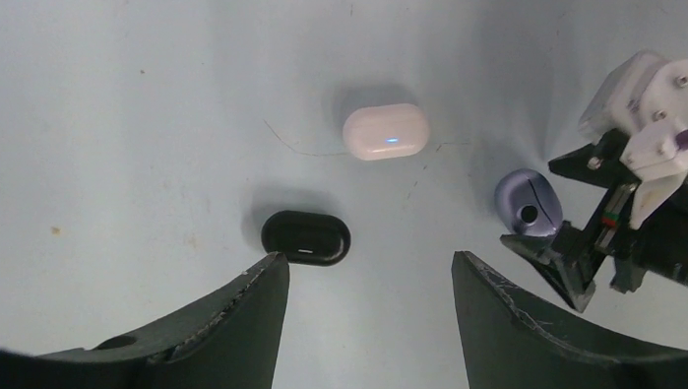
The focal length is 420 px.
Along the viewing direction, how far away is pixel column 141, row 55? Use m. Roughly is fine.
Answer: 0.32
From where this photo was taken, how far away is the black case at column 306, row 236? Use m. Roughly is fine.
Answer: 0.32
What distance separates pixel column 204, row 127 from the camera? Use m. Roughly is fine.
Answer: 0.33
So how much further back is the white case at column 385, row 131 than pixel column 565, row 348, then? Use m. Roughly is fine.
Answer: 0.25
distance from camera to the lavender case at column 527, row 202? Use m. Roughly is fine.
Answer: 0.32
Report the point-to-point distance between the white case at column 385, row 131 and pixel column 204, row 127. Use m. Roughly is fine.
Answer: 0.14
